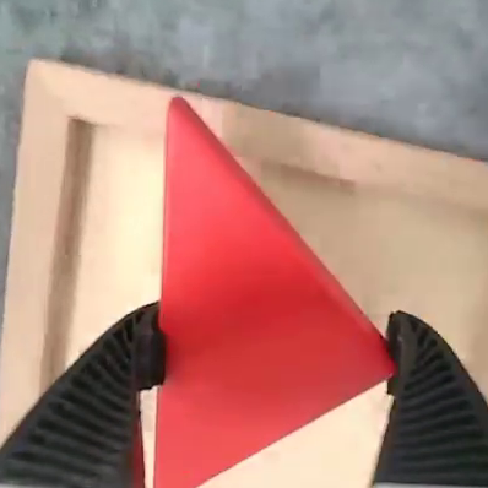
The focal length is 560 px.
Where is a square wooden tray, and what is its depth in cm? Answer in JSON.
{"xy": [461, 242], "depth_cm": 14.0}
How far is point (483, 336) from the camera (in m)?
0.15
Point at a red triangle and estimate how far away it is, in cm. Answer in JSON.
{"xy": [270, 346], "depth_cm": 11.3}
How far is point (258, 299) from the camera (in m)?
0.11
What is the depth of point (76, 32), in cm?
12.9
